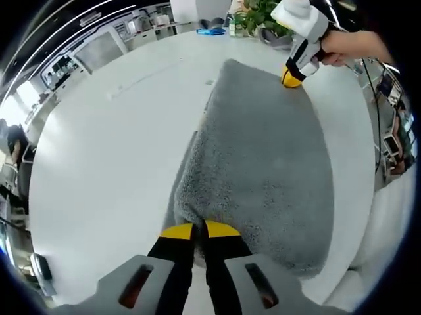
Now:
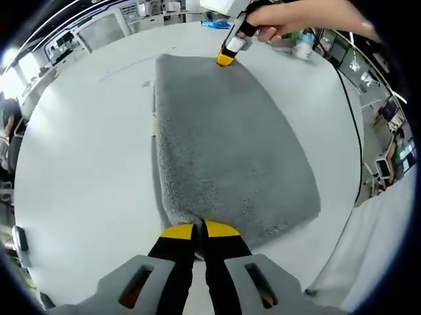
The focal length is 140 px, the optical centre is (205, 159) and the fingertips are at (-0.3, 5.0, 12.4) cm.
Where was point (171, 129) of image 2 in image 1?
[212, 129]
